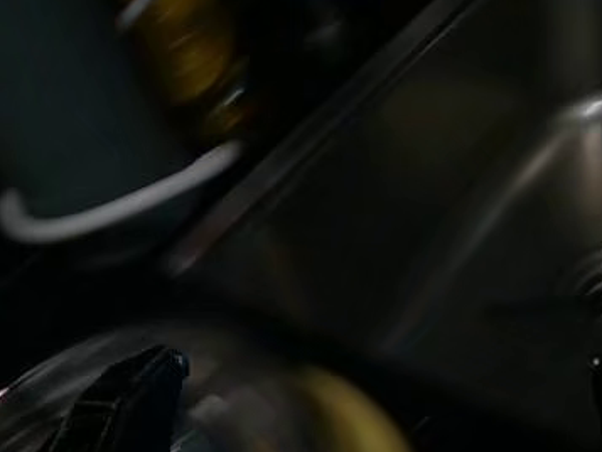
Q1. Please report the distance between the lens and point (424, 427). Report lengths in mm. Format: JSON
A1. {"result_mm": 260}

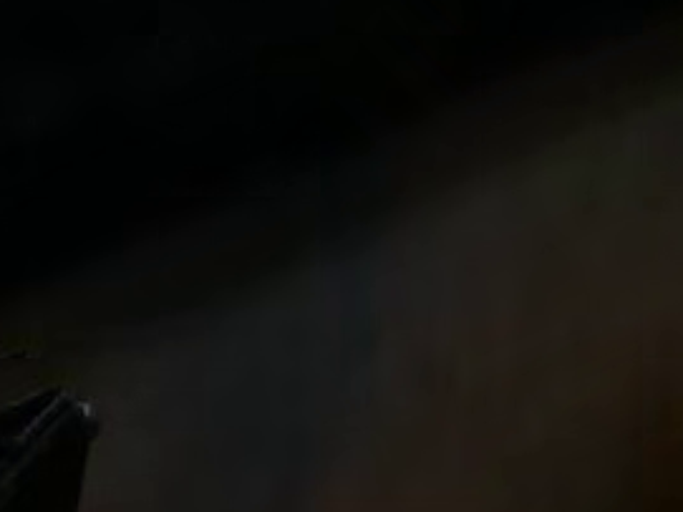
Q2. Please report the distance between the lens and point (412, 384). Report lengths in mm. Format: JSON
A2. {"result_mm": 369}

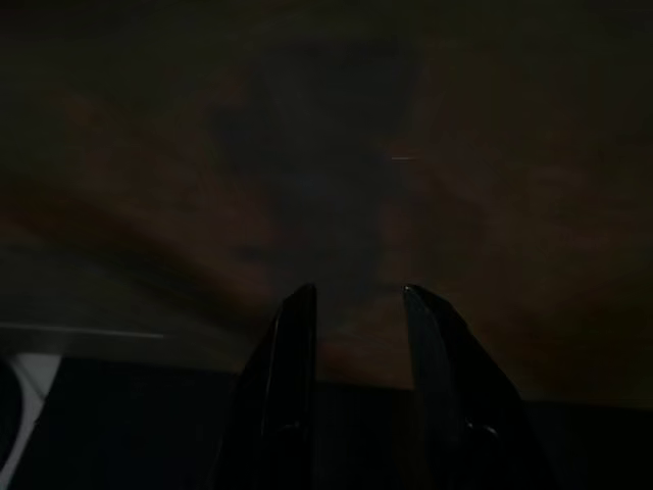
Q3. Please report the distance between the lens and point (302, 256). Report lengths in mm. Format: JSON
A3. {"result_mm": 249}

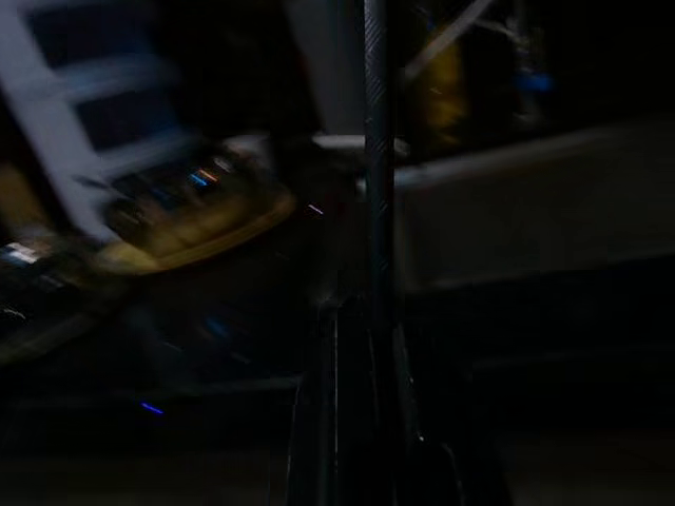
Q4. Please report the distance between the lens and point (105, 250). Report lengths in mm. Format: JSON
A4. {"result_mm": 420}

